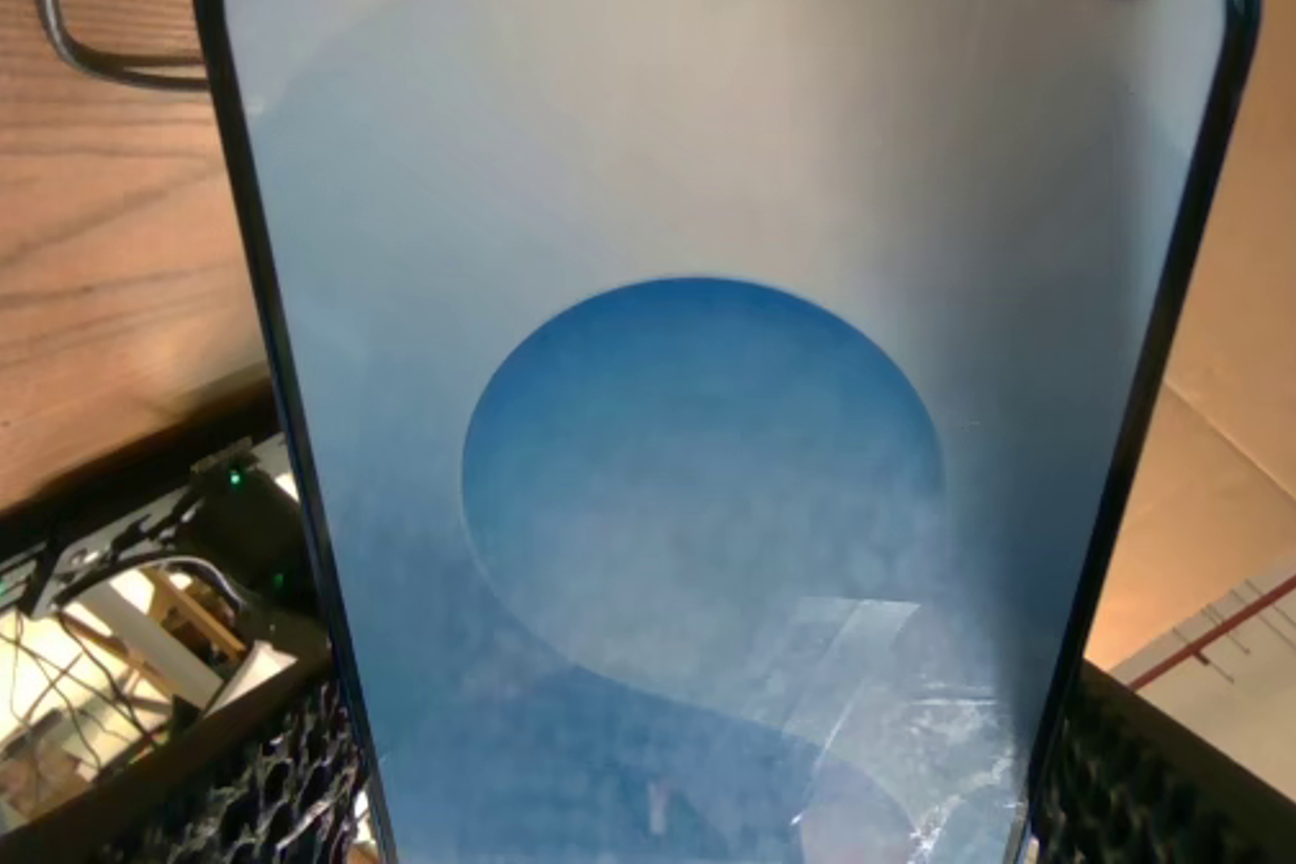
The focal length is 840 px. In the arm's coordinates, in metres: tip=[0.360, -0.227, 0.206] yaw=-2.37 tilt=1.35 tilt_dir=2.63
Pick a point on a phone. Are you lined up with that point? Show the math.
Phone: at (726, 209)
Spot straight below the gripper: (697, 697)
Offset right in the picture ~ 0.041 m
Offset up in the picture ~ 0.022 m
Picture right, in the arm's axes = (cos(yaw), sin(yaw)) = (cos(-2.37), sin(-2.37)) = (-0.717, -0.697)
Picture up, in the arm's axes = (-sin(yaw), cos(yaw)) = (0.697, -0.717)
Move = offset right * picture right + offset up * picture up = 0.041 * (-0.717, -0.697) + 0.022 * (0.697, -0.717) = (-0.014, -0.044) m
Goal = tip + move = (0.360, -0.227) + (-0.014, -0.044) = (0.346, -0.271) m
Distance to move = sqrt((-0.014)**2 + (-0.044)**2) = 0.046 m
Lined up (within 0.02 m)? 0.046 >= 0.02, so no
